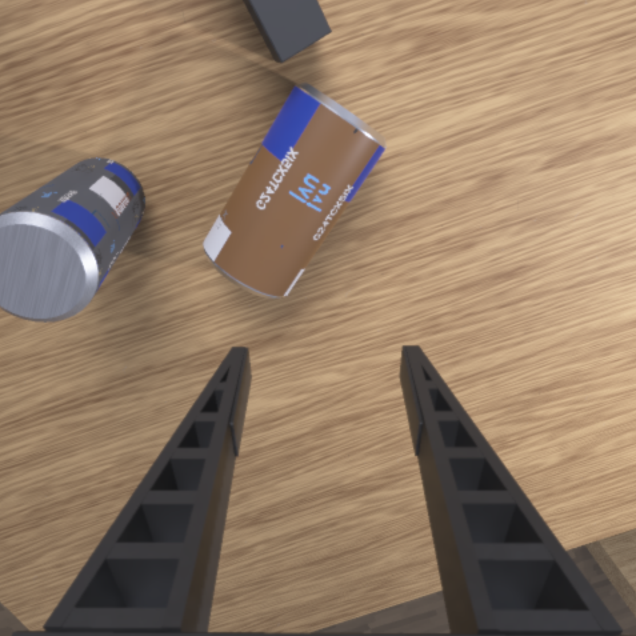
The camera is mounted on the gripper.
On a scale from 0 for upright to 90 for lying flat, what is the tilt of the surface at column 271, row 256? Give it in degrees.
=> 86
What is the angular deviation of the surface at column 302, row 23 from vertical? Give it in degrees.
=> 90
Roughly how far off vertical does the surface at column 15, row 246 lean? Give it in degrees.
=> 90
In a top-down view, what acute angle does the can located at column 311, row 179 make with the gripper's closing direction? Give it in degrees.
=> 55
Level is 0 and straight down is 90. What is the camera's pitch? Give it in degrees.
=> 61
